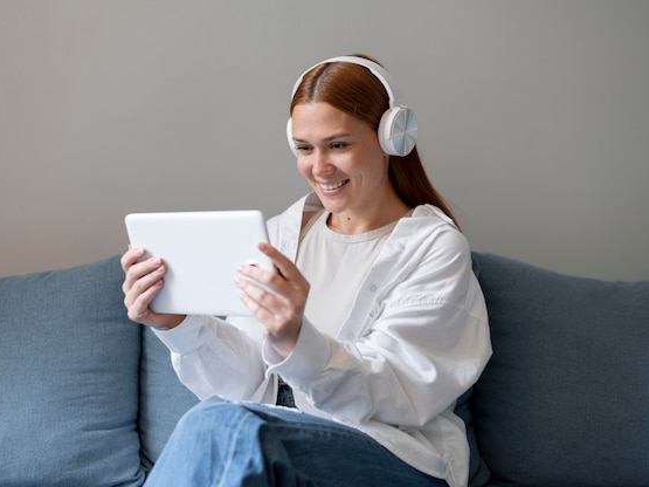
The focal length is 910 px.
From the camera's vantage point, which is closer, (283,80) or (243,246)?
(243,246)

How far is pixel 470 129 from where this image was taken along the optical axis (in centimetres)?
225

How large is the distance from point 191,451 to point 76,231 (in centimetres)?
122

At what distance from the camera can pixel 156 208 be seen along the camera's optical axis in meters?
2.29

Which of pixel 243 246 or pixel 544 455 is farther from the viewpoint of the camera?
pixel 544 455

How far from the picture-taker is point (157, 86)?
2.25m

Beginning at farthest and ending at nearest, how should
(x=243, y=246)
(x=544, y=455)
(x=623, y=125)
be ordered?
(x=623, y=125)
(x=544, y=455)
(x=243, y=246)

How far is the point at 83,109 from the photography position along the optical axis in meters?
2.25

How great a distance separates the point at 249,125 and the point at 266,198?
0.61 ft

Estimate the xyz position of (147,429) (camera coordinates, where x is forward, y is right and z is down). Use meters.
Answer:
(1.91, -0.37, 0.39)

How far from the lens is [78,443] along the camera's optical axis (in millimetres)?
1801

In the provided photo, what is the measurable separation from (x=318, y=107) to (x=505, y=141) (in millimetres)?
752

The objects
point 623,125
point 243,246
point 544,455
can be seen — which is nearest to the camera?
point 243,246

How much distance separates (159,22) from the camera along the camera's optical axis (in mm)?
2234

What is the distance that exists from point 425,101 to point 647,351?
81cm

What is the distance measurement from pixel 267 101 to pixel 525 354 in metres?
0.89

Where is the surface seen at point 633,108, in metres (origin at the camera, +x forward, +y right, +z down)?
(2.23, 0.76, -0.33)

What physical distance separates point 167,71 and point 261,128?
0.89ft

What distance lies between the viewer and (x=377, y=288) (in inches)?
64.9

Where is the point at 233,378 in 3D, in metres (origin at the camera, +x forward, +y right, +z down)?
(1.63, -0.16, 0.24)

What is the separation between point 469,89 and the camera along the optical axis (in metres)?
2.24

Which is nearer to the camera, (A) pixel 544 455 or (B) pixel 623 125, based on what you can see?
(A) pixel 544 455

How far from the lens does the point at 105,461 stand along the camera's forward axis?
181 cm
